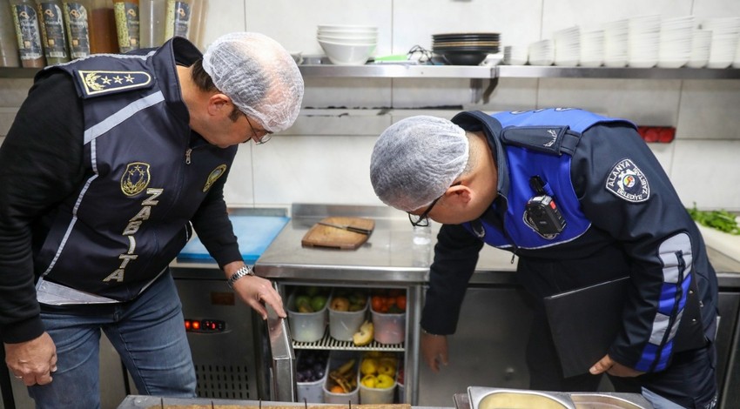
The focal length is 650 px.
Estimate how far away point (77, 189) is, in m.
1.41
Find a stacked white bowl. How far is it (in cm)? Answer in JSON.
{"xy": [347, 43], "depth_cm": 197.9}
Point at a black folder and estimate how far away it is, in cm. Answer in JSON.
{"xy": [586, 323], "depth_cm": 159.0}
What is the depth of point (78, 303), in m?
1.53
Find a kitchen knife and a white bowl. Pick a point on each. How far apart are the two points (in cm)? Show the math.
Kitchen knife: pixel (347, 228), depth: about 225.0 cm
White bowl: pixel (347, 39), depth: about 197.9 cm
Difference across the image: about 58.3 cm
Depth difference = 225.0 - 197.9 = 27.1 cm
Total distance = sqrt(difference across the image^2 + depth difference^2) = sqrt(58.3^2 + 27.1^2) = 64.3 cm
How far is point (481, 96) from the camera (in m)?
2.30
